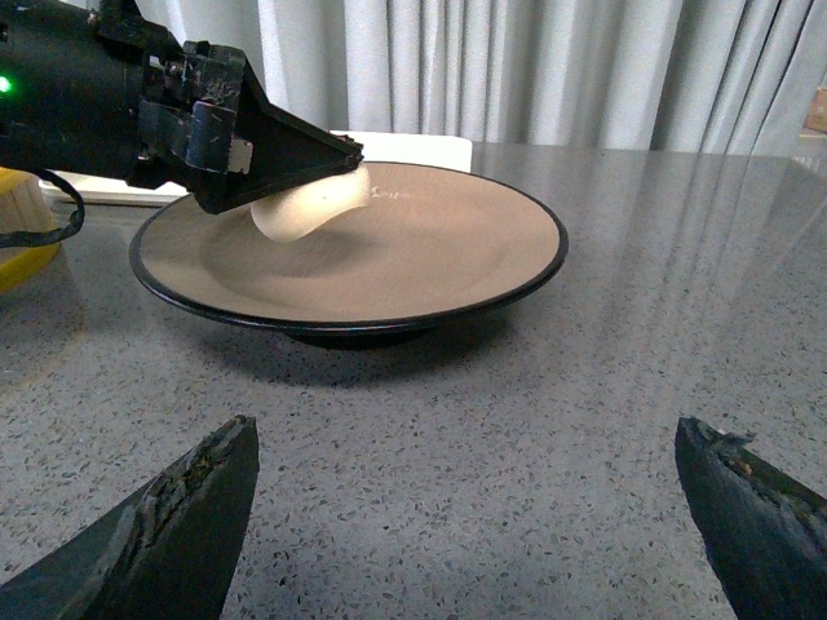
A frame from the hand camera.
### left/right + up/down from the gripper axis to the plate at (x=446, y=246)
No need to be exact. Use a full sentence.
The in-plane displacement from the gripper axis to the plate at (x=446, y=246) amounts to 1 cm to the right and 5 cm down.

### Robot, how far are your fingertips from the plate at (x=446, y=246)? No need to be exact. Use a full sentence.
The plate at (x=446, y=246) sits 22 cm from the gripper's fingertips.

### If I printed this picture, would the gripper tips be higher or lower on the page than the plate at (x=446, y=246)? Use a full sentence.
In the picture, the gripper tips appear lower than the plate at (x=446, y=246).

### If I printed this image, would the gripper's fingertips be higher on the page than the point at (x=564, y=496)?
Yes.

